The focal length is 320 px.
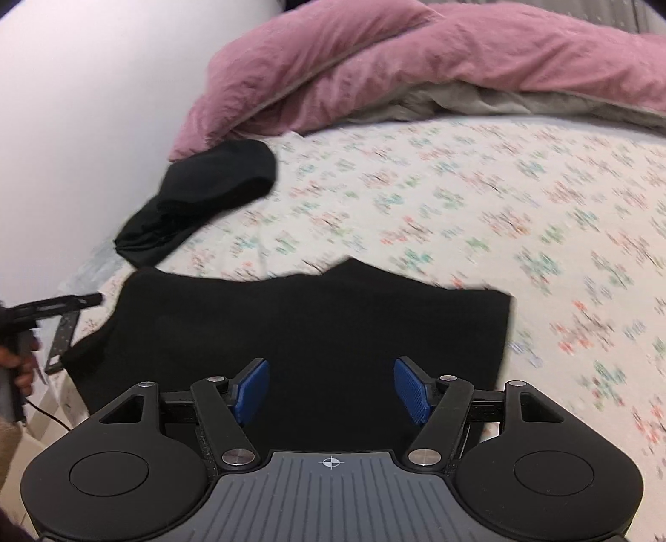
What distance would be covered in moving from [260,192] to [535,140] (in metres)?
0.47

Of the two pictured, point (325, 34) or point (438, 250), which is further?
point (325, 34)

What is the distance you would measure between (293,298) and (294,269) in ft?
0.25

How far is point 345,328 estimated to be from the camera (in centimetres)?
23.8

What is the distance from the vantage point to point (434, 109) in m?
0.59

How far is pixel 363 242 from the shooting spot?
348 millimetres

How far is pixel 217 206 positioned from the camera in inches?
20.25

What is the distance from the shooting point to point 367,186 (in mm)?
440

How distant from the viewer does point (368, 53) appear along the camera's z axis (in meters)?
0.57

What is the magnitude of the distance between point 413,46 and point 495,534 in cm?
68.8

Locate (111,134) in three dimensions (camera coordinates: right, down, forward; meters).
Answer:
(-0.958, -0.608, 1.038)

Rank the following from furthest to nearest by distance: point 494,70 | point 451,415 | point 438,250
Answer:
point 494,70, point 438,250, point 451,415

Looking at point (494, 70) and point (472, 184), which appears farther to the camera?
point (494, 70)

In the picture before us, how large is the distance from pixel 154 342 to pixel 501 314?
1.073 ft

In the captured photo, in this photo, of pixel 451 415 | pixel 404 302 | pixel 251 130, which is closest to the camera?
pixel 451 415

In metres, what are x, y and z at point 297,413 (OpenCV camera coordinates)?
(-0.025, 0.098, 0.203)

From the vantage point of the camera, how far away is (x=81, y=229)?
103.2cm

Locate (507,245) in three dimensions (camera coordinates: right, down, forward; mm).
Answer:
(169, -26, 275)

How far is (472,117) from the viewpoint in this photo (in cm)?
53.0

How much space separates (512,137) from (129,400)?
1.866 ft

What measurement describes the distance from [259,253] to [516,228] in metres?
0.31

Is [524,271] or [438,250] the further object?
[438,250]

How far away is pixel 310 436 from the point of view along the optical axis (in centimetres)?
18.9
